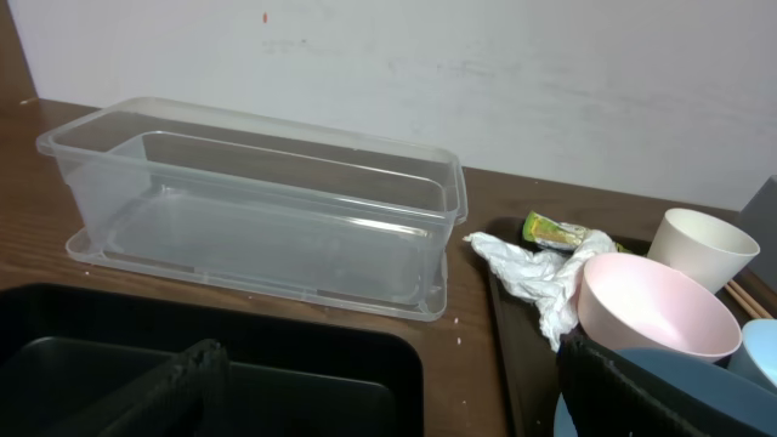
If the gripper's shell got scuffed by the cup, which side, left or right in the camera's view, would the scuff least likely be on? left
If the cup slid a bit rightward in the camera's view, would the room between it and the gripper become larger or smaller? larger
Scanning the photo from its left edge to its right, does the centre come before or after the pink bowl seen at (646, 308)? before
